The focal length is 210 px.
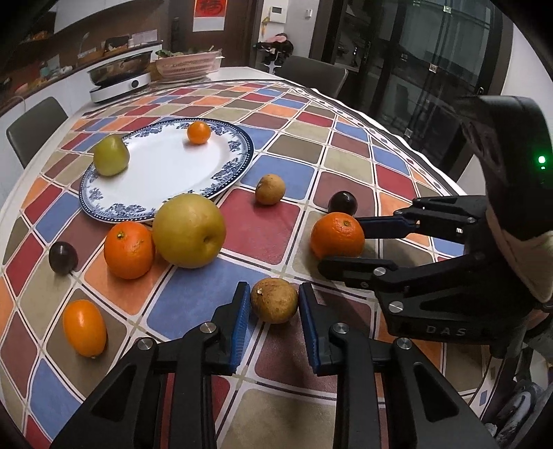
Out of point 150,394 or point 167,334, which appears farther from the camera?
point 167,334

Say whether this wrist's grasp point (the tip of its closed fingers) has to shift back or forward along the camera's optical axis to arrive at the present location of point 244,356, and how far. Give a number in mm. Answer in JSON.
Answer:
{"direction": "back", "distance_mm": 22}

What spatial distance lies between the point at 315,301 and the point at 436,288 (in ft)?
0.213

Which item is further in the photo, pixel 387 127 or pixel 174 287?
pixel 387 127

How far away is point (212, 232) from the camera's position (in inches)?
4.90

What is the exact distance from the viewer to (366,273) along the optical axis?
0.116 metres

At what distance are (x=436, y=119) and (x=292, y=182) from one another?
128.1 centimetres

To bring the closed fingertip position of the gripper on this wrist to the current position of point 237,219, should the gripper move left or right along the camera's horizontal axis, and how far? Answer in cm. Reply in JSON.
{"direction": "left", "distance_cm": 3.0}

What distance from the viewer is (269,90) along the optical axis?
1.624ft

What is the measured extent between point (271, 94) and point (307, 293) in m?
0.532

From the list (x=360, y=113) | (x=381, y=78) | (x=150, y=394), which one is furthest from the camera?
(x=381, y=78)

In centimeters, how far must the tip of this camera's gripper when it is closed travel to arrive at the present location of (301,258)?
3.9

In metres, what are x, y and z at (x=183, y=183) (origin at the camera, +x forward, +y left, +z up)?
(0.192, 0.090, 0.050)

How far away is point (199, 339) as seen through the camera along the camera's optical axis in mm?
70

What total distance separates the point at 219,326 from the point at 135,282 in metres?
0.089

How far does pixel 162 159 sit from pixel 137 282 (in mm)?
158

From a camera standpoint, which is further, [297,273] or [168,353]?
[297,273]

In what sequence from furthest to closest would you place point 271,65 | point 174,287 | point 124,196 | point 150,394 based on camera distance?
point 271,65
point 124,196
point 174,287
point 150,394

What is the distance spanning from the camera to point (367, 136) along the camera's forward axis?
0.357m

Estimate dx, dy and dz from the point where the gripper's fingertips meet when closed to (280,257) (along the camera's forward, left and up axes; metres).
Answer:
(0.026, -0.005, 0.018)

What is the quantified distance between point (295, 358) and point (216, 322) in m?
0.058

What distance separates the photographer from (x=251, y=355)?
11.0cm

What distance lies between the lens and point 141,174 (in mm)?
196

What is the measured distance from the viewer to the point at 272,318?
108 mm

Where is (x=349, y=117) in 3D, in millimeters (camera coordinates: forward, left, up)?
(427, -179, 280)

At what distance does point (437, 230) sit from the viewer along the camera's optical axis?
0.399ft

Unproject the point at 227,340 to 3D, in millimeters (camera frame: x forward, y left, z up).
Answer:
(73, 18, -40)
